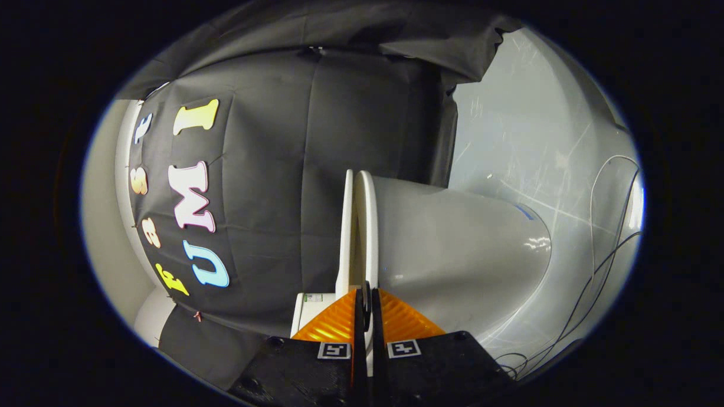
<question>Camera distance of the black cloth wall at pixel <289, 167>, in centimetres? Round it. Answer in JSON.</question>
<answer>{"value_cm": 66}</answer>
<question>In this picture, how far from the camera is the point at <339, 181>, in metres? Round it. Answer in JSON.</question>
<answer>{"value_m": 0.70}</answer>
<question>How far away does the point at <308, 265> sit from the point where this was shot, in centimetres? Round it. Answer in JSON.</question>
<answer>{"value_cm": 78}</answer>
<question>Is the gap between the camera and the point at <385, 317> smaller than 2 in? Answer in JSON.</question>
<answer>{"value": false}</answer>
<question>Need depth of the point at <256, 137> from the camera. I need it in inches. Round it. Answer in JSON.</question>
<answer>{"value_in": 24}</answer>
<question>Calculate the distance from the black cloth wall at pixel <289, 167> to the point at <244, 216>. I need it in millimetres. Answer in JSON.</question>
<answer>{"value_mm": 301}</answer>
